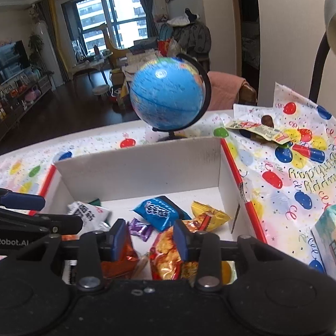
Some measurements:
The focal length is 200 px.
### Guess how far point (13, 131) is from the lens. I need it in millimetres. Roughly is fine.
2520 mm

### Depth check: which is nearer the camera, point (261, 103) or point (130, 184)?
point (130, 184)

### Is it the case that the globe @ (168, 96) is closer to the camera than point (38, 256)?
no

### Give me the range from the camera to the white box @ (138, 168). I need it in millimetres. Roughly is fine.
325 mm

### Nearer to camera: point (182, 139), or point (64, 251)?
point (64, 251)

